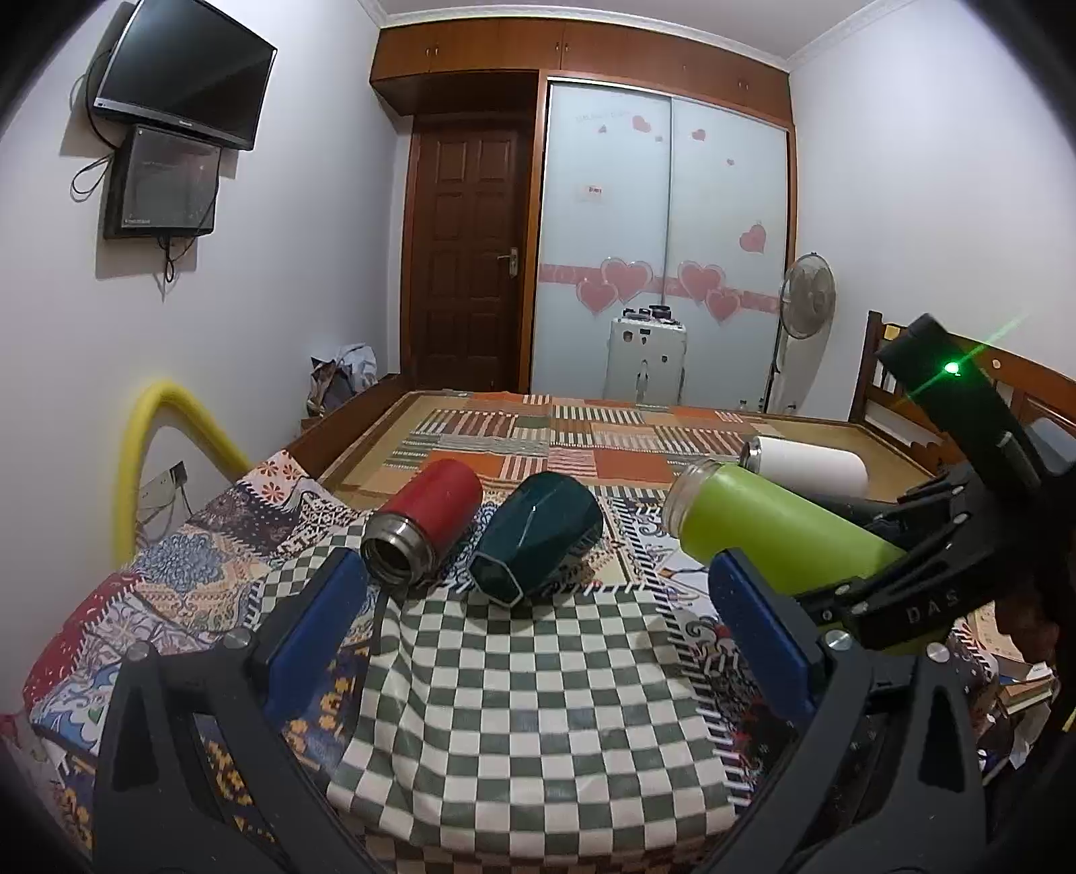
Prompt: Placing cropped thumbnails of the dark green cup and the green bottle at pixel (719, 505) side by side in their original left-to-right order, which would be at the left end, the green bottle at pixel (719, 505) or the dark green cup?
Response: the dark green cup

Prompt: In pixel coordinates, is x of the green bottle at pixel (719, 505) minus x of the dark green cup negative or positive?
Response: positive

